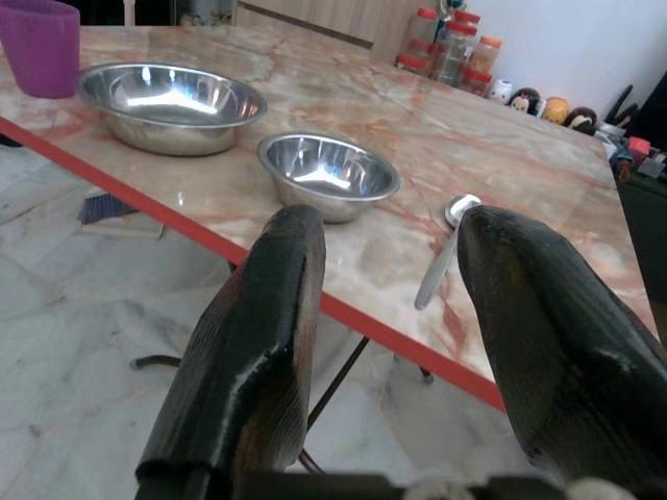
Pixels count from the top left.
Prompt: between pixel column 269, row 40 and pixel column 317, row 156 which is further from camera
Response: pixel column 269, row 40

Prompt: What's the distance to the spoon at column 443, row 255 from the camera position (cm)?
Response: ~33.9 centimeters

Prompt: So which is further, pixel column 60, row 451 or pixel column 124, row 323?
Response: pixel column 124, row 323

